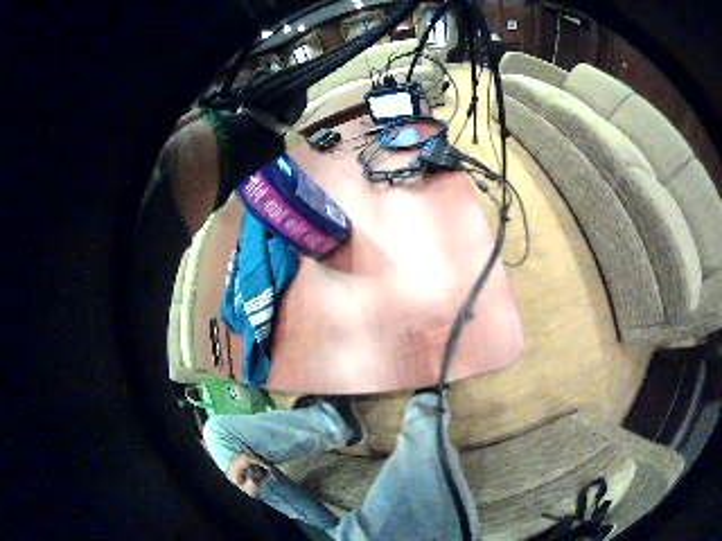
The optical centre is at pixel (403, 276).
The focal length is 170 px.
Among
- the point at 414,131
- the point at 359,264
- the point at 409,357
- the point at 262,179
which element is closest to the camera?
the point at 262,179

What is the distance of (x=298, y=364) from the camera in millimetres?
222

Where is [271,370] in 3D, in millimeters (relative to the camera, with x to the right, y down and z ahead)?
(-234, 168, 226)

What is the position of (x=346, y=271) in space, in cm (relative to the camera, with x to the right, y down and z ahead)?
(-8.9, -0.8, 25.9)

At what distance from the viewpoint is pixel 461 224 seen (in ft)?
0.81

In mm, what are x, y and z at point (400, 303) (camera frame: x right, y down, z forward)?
(-4, 36, 226)

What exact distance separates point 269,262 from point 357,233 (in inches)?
6.92

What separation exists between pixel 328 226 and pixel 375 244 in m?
0.08

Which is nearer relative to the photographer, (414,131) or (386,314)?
(386,314)

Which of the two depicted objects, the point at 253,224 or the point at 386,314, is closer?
the point at 386,314

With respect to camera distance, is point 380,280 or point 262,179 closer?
point 262,179

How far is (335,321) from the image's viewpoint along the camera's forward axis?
235mm

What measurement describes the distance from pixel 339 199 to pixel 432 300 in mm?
276

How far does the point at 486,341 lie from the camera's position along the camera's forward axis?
18.7 cm

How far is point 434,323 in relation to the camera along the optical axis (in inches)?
8.21

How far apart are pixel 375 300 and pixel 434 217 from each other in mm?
157

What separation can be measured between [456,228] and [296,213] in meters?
0.22

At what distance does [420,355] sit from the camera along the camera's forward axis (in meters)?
0.20

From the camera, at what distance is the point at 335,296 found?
24.9cm

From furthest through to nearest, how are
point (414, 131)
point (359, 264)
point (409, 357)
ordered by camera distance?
point (414, 131)
point (359, 264)
point (409, 357)

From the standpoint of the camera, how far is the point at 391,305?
0.23 m

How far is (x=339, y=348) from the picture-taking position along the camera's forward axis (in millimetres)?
221

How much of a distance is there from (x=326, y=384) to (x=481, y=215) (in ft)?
1.14
